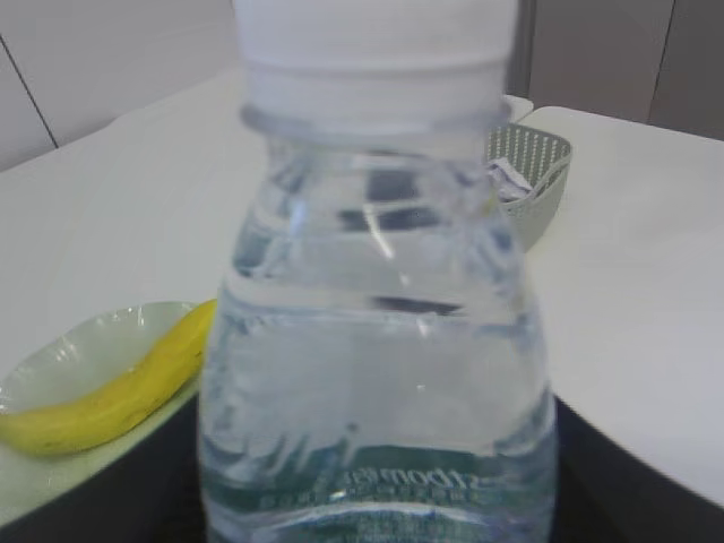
From the camera, how far is the surface at (645,481)? No need to be exact. roughly 3 inches
Find the depth of the surface at (88,131). No need to be exact. roughly 36 inches
Determine whether the surface at (24,101) is positioned farther from the camera than the surface at (639,391). yep
Of the two, the surface at (72,296) and the surface at (120,20), which one is farther back? the surface at (120,20)
I want to know how far the surface at (24,101) is from the surface at (674,205). No need to be exact. roughly 34 inches
How far from the surface at (639,391) is the surface at (88,131)? No need to be exact. roughly 34 inches
If I'm looking through this camera, how far away is the surface at (674,205)? No need to be exact. roughly 24 inches
Estimate the distance that separates the surface at (120,20) and the surface at (645,481). No need to be exact. roughly 39 inches
